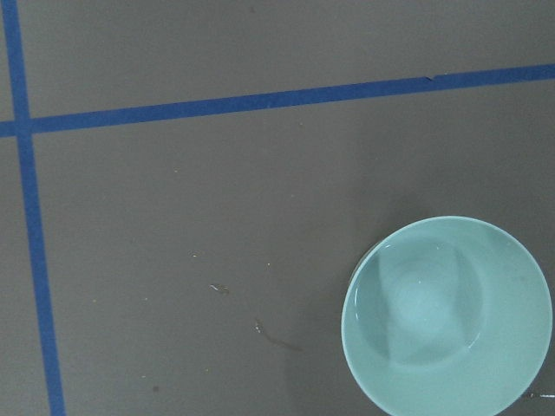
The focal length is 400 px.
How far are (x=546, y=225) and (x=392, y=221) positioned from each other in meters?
0.107

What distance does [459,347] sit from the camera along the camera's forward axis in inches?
10.67

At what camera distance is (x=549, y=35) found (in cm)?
26.9

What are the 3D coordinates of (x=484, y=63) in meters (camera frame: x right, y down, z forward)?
(0.139, -0.098, 0.269)

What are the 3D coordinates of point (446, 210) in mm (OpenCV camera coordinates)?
(115, 0, 273)

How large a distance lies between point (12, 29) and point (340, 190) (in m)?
0.240

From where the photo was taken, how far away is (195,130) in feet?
0.875

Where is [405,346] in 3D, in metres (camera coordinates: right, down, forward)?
(0.087, 0.093, 0.273)

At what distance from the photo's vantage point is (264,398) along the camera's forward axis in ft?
0.909

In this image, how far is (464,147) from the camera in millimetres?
272

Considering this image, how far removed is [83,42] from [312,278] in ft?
0.714

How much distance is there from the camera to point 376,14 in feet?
0.872

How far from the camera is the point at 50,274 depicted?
26.9cm

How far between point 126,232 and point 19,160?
0.084 m

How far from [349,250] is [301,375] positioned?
9.2cm

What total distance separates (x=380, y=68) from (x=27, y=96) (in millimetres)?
233

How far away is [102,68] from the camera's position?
26.3cm

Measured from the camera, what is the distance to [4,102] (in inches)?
10.36
